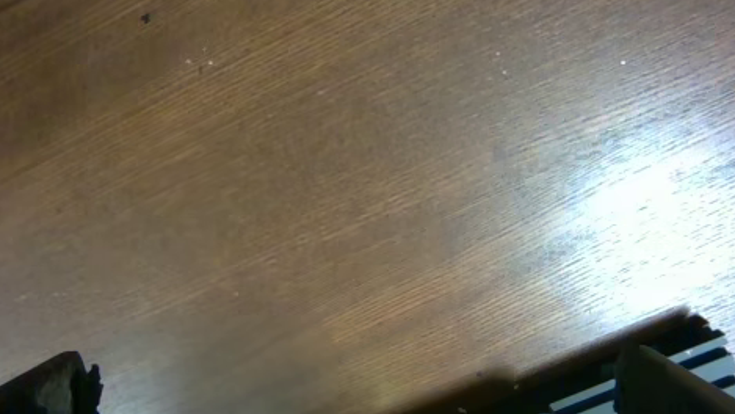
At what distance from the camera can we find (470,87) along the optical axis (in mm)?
267

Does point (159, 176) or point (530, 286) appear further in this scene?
point (530, 286)

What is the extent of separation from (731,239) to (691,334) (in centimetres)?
5.9

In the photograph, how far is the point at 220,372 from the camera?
0.311 meters

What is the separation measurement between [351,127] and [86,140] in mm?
145

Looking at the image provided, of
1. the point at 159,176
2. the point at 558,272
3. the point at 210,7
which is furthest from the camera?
the point at 558,272

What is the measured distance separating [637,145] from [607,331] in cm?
11.2

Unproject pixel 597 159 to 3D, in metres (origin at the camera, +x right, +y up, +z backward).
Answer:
(0.123, 0.026, -0.281)

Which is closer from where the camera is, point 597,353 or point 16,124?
point 16,124

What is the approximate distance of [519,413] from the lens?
30.3 cm

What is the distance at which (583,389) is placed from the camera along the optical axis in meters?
0.300

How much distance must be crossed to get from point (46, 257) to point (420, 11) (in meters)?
0.252

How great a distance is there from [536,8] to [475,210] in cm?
10.9

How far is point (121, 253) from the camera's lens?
0.940 ft

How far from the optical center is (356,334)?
1.007 feet

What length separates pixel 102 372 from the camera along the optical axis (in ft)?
1.014

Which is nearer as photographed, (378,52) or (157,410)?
(378,52)

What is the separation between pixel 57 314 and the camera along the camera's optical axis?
0.973 ft

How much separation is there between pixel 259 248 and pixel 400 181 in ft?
0.291

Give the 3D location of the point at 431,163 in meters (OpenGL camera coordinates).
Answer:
(0.034, 0.024, -0.278)

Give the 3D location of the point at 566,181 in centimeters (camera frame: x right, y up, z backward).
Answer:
(10.8, 1.4, -28.4)

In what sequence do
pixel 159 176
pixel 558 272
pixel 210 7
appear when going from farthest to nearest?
pixel 558 272 > pixel 159 176 > pixel 210 7

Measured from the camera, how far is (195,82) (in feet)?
0.854
